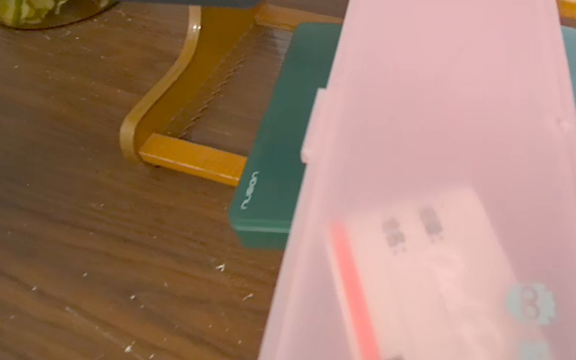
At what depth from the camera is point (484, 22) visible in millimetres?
144

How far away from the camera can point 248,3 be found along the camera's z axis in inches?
8.99

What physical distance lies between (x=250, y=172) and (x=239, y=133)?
0.090m

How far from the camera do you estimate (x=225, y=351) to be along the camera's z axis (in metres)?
0.309

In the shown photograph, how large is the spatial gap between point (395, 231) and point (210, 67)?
0.362 metres

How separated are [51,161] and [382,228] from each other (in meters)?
0.405

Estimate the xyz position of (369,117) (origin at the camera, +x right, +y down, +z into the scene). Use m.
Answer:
(0.023, -0.016, 0.130)

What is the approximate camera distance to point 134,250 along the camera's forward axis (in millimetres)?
376

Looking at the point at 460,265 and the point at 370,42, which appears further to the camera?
the point at 370,42

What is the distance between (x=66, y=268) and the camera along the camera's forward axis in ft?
1.239

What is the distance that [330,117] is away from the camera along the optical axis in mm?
133

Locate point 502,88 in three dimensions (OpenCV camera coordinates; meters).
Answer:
(0.061, -0.024, 0.126)

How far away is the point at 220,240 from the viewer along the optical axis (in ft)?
1.197

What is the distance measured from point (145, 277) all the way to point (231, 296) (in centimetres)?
6.3

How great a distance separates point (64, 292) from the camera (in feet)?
1.200

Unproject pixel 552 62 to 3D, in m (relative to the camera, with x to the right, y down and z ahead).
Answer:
(0.077, -0.032, 0.127)

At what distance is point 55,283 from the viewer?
0.372m

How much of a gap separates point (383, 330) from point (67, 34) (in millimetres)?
566

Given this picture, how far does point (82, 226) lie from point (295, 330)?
33.5 centimetres
